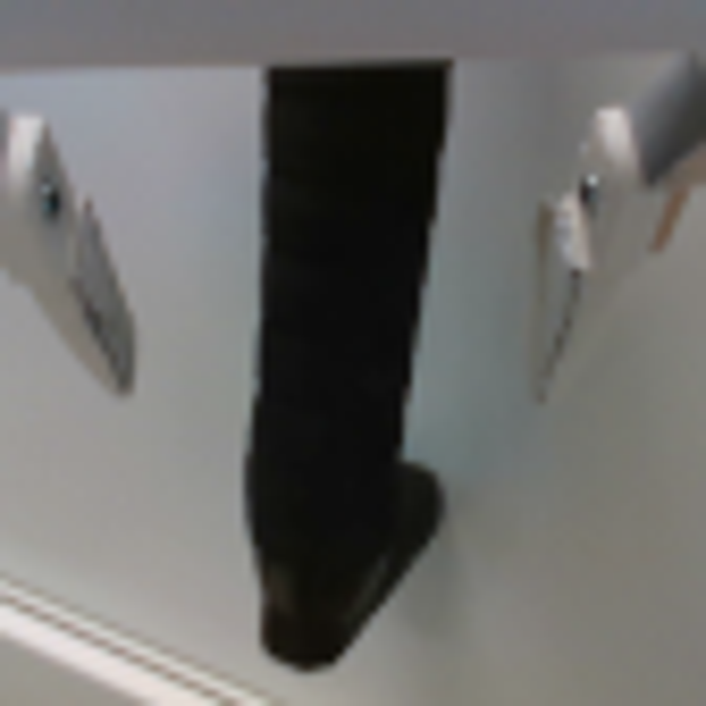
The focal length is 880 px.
The real-world distance between the point at (x=659, y=550) and the point at (x=189, y=508) is approximately 0.144 metres.
Seen from the camera, the point at (x=130, y=634) lies at a depth of 0.318 metres.
Measured point to point, the point at (x=130, y=634) and the point at (x=584, y=382) are 0.197 metres apart.
The depth at the point at (x=584, y=382) is 0.209 metres.
The Euclidean distance from the point at (x=315, y=340) to the point at (x=88, y=96) measures 0.128 metres.
Looking through the camera, the point at (x=88, y=96) is about 0.241 metres away.
The front-to-back separation from the point at (x=315, y=340) back to the point at (x=189, y=508) is 0.129 metres.
Relative to the camera, the point at (x=163, y=121) sits at a depth of 0.233 metres.
